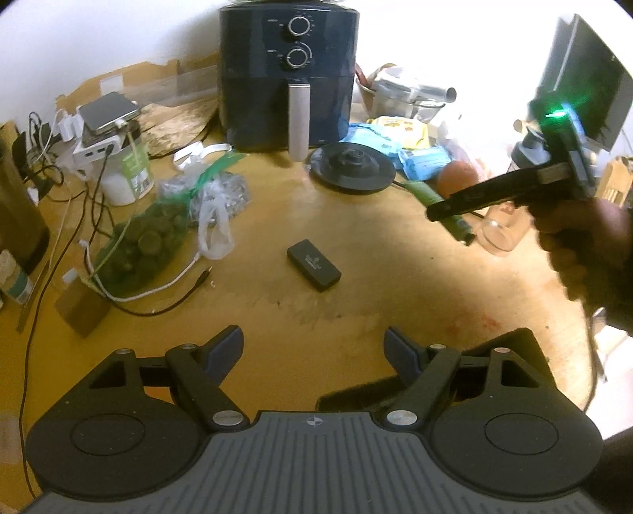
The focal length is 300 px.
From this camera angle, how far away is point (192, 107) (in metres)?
0.588

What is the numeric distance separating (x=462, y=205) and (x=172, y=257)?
0.347 meters

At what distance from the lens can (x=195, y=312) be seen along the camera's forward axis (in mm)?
319

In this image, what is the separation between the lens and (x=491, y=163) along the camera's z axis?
1.619 feet

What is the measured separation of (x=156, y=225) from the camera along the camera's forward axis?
334 millimetres

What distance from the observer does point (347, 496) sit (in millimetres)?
38

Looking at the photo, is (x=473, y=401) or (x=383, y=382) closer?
(x=473, y=401)

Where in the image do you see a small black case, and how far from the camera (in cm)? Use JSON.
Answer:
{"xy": [313, 265], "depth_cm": 35.6}

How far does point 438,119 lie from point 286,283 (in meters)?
0.540

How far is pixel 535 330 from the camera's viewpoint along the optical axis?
0.332 meters

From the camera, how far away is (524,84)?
0.803m

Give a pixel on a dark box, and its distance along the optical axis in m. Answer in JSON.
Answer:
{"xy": [518, 344], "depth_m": 0.257}

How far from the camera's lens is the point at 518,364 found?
7.5cm

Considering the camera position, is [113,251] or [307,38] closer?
[113,251]

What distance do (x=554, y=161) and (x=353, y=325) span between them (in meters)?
0.264

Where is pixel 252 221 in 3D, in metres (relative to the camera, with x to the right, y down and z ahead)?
(-0.088, -0.061, 0.415)

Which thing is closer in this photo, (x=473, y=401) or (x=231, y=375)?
(x=473, y=401)

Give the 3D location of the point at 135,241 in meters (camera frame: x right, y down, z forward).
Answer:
(-0.218, -0.027, 0.313)
